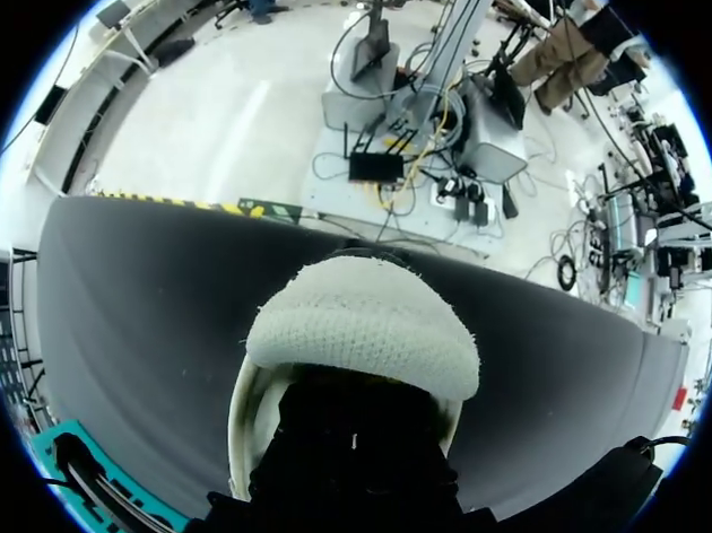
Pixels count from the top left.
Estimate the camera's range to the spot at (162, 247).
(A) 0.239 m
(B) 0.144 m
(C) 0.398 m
B
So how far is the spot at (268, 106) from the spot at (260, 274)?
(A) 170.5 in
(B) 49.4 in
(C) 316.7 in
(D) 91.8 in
B
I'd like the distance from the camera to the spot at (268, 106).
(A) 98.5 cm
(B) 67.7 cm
A
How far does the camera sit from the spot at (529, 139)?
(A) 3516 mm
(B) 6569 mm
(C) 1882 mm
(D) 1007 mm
D
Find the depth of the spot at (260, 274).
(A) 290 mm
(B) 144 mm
B
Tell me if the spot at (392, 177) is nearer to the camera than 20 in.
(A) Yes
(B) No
B
